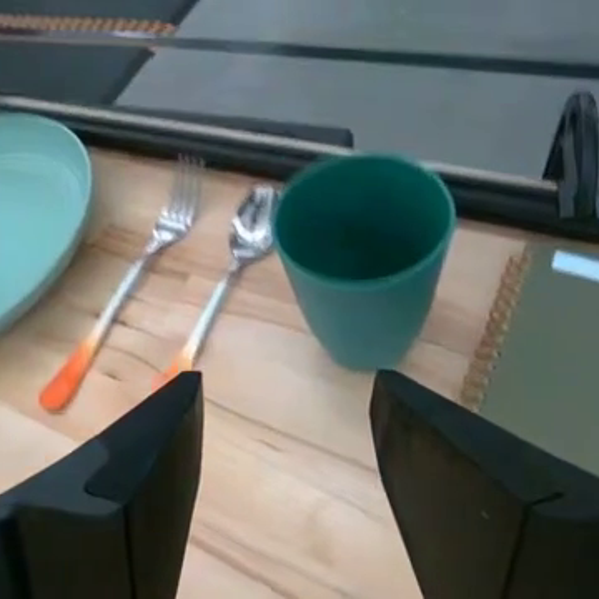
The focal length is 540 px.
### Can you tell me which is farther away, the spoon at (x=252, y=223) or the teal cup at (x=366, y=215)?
spoon

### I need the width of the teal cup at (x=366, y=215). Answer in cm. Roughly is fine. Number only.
7

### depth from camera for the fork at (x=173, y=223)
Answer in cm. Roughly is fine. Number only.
40

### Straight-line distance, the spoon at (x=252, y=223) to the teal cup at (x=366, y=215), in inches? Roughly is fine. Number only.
4

